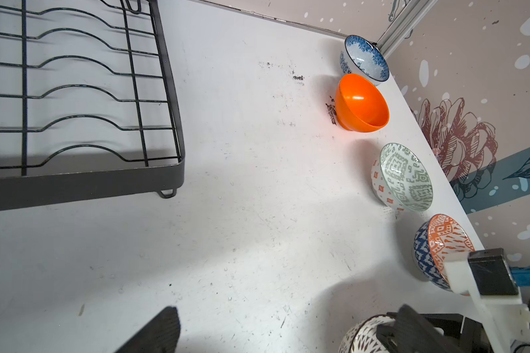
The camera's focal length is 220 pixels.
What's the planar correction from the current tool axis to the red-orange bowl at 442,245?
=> 27 cm right and 17 cm down
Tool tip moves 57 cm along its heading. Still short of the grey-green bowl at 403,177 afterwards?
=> nope
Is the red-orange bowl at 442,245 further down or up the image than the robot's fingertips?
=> up
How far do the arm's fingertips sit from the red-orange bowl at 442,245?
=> 40 cm
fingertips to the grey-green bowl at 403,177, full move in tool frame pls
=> 22 cm right, 8 cm down and 32 cm forward
